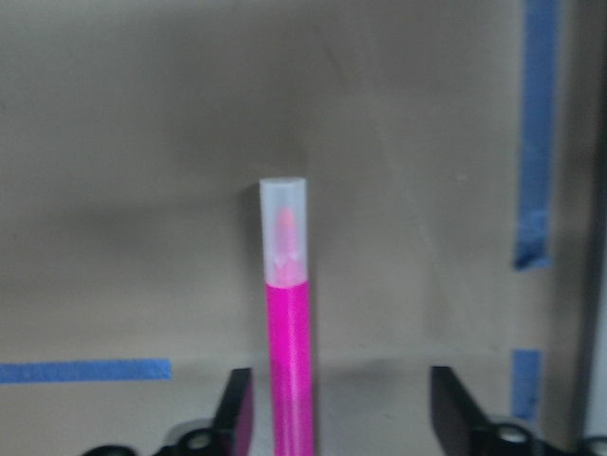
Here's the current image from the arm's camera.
Operator: 40 centimetres: is pixel (177,277) farther than that from the camera?
Robot: No
Operator: I want to know how far the pen at pixel (290,362) is from the camera. I need it in cm.
Robot: 18.6 centimetres
Operator: From where this photo was taken, how far away is pixel (289,304) in cm?
Robot: 18.1 centimetres
